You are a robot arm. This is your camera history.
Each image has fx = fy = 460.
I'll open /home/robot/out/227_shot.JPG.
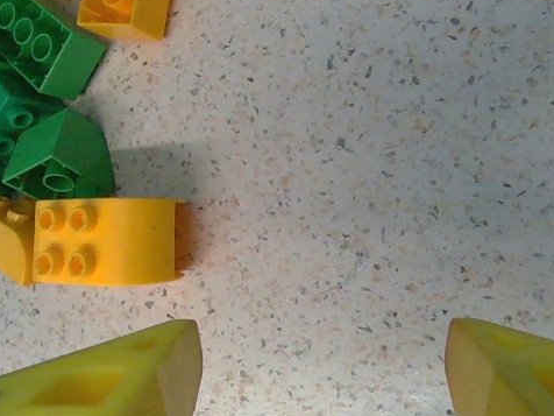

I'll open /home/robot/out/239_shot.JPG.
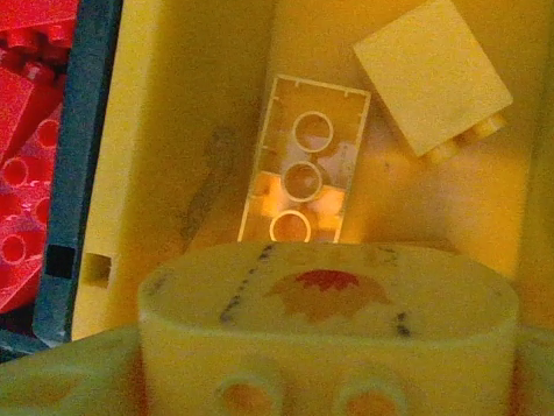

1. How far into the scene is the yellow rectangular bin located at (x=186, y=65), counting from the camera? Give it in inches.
4.3
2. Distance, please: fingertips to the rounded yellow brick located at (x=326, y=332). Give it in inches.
1.4
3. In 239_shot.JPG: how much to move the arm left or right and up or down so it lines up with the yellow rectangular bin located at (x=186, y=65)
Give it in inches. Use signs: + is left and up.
(1.3, 1.9)
